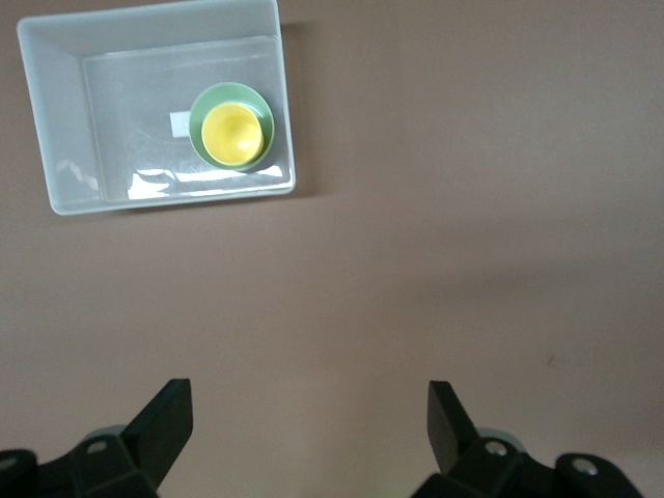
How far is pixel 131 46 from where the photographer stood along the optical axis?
56.6cm

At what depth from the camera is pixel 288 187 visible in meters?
0.56

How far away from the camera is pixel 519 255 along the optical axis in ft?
2.01

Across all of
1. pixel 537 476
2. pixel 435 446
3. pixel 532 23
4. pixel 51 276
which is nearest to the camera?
pixel 537 476

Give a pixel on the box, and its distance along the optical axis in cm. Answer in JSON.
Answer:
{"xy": [51, 125], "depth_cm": 51.9}

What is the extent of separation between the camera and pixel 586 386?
638 millimetres

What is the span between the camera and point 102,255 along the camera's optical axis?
2.029 feet

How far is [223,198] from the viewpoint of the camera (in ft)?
1.85

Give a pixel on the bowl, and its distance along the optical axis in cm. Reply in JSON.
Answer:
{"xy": [231, 91], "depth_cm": 56.2}

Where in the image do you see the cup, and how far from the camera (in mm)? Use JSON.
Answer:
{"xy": [231, 135], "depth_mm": 527}

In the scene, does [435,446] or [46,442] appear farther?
[46,442]

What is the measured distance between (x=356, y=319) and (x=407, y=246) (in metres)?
0.14

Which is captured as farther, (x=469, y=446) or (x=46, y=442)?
(x=46, y=442)

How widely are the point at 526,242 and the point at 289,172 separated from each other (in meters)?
0.37

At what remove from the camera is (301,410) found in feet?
2.13

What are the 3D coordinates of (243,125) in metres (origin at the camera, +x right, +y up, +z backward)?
(-0.120, 0.168, -0.523)

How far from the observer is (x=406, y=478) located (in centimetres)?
66.1

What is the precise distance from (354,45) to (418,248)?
312 mm

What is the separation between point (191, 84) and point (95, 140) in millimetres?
167

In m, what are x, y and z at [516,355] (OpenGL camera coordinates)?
(0.286, -0.161, -0.633)
